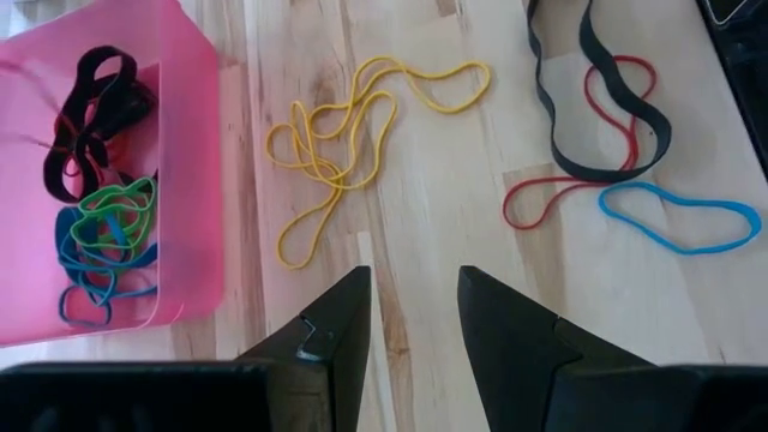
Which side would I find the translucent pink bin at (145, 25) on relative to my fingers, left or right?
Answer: left
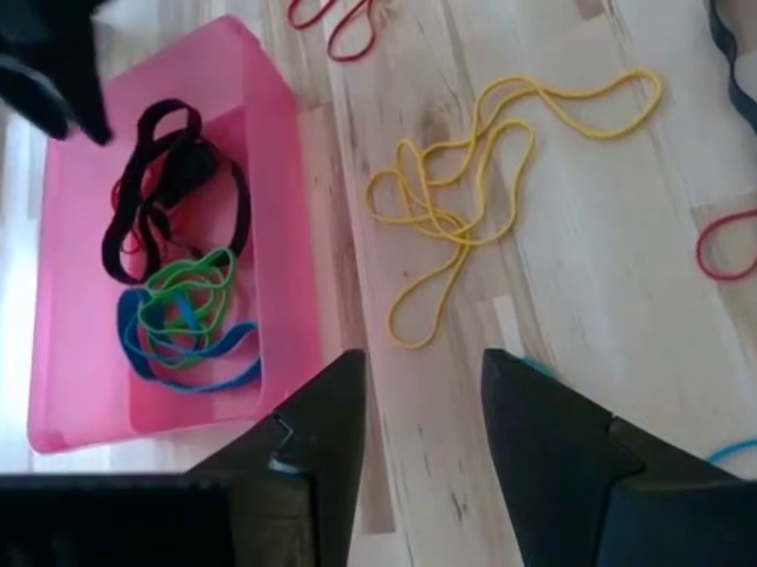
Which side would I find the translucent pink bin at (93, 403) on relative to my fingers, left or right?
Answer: left
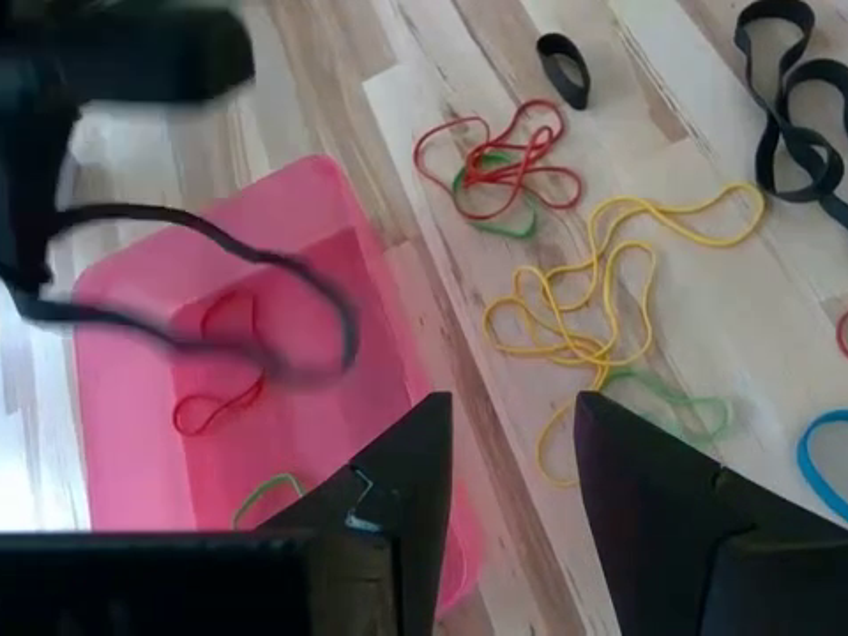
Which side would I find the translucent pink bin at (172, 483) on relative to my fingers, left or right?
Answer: left
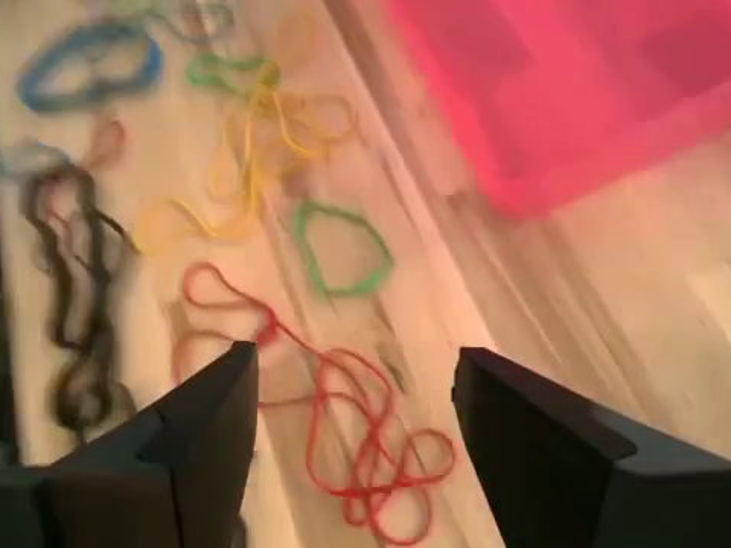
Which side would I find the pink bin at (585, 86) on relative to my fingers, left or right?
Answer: right
